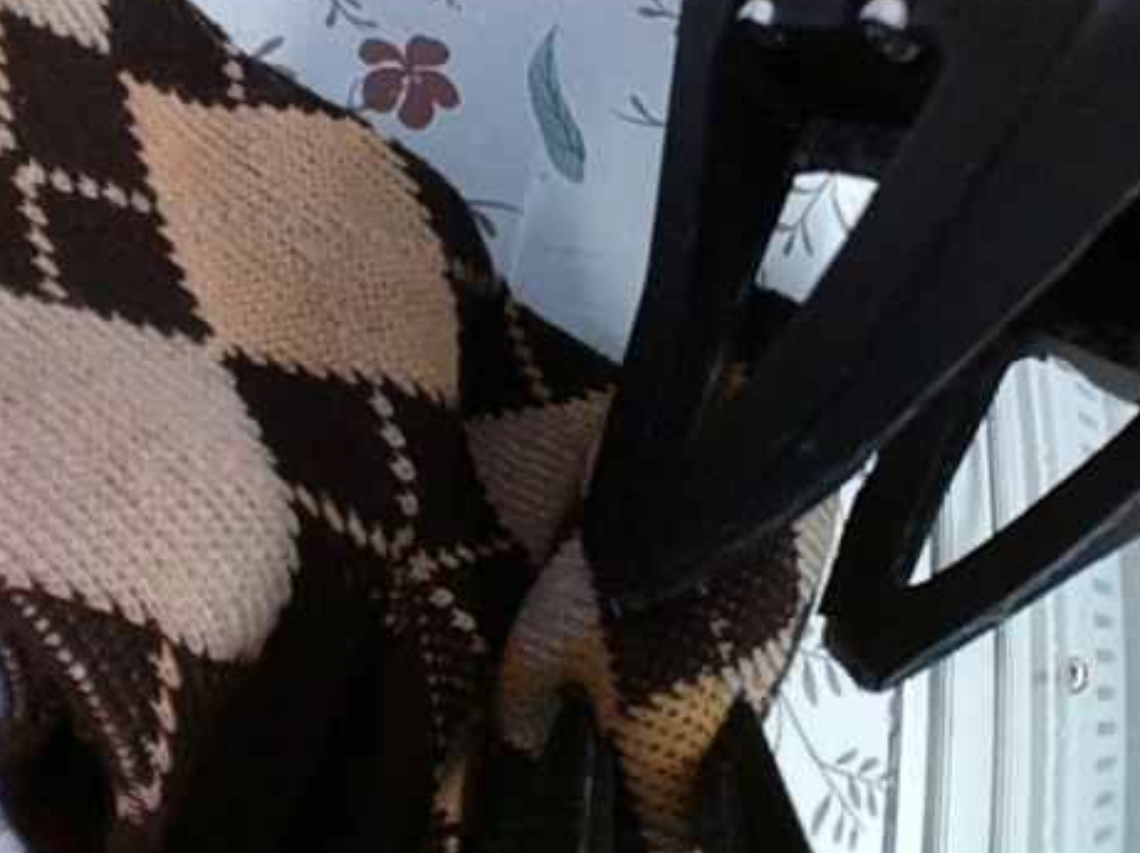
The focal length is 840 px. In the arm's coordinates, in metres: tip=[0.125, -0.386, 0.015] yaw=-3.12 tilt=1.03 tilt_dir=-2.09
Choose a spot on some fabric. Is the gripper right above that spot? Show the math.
Fabric: pixel (231, 433)
Going straight down, the gripper lands at: (658, 736)
Gap right in the picture ≈ -0.053 m
Gap up in the picture ≈ 0.029 m
Picture right, in the arm's axes = (cos(yaw), sin(yaw)) = (cos(-3.12), sin(-3.12)) = (-1.000, -0.022)
Picture up, in the arm's axes = (-sin(yaw), cos(yaw)) = (0.022, -1.000)
Move = gap right × picture right + gap up × picture up = -0.053 × (-1.000, -0.022) + 0.029 × (0.022, -1.000) = (0.054, -0.028) m
New position = tip + move = (0.125, -0.386) + (0.054, -0.028) = (0.179, -0.414) m
Length of the move = √(0.054² + (-0.028)²) = 0.061 m
Lined up (within 0.02 m)? 0.061 ≥ 0.02, so no
